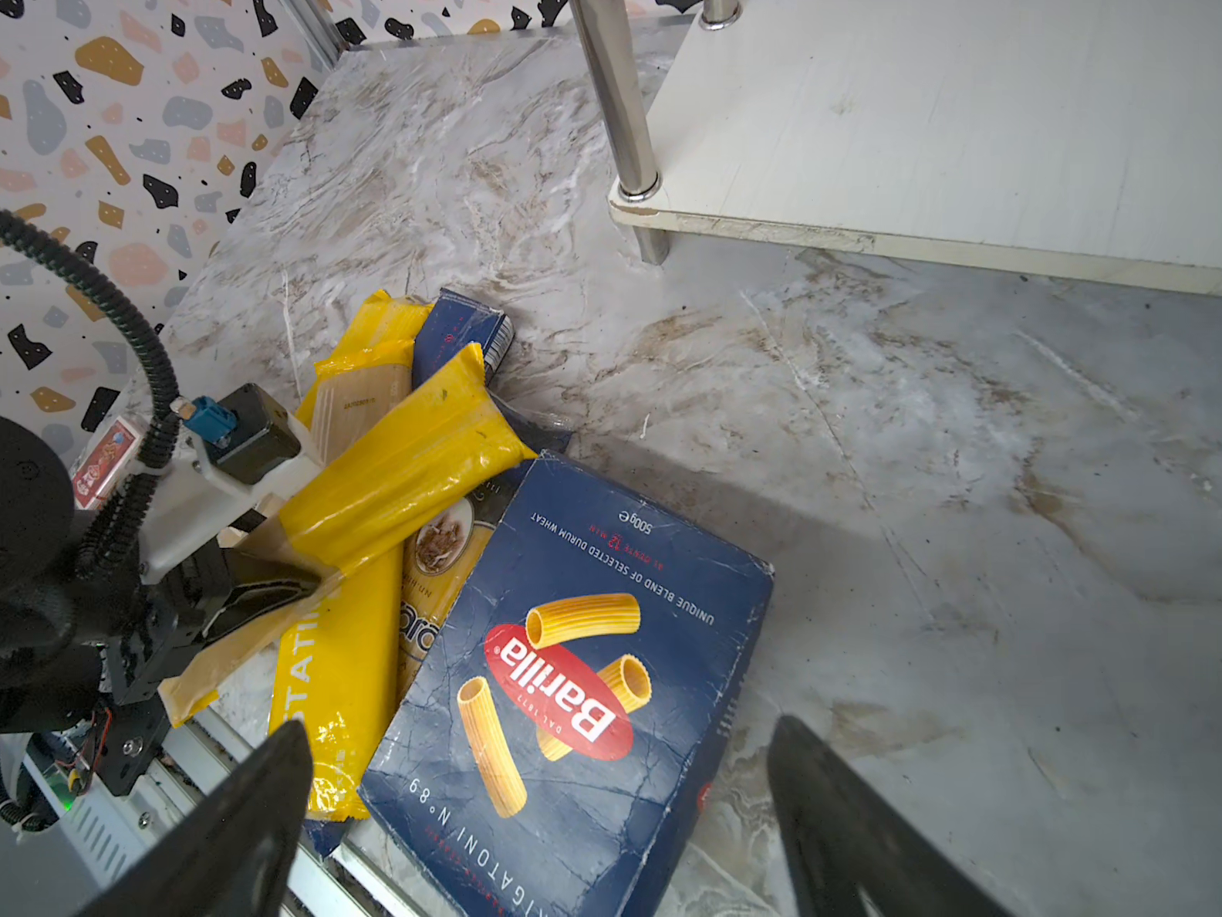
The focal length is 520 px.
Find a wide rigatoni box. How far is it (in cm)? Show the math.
Pixel: (548, 754)
Edge pixels: (436, 643), (706, 785)
Size in the image = sqrt((706 - 436)^2 + (785 - 643)^2) = 305 px
Actual size: about 14.7 cm
Depth = focal length * actual size / size in the image = 520 * 14.7 / 305 = 25.1 cm
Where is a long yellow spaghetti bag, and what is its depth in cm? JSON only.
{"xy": [440, 442], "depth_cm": 33.1}
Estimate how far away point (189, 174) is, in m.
0.68
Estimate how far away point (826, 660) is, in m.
0.28
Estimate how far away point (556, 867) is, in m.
0.23
